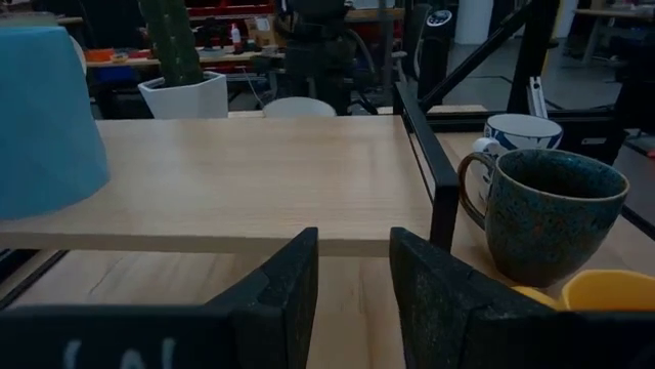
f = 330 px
Of the gripper's right or left sides in the wrist camera view, which one lacks the light blue mug at 515,131? Left.
Which half of the picture would contain the light blue mug at 515,131, right or left, after a flip that keeps the top and bottom edges where they are? Left.
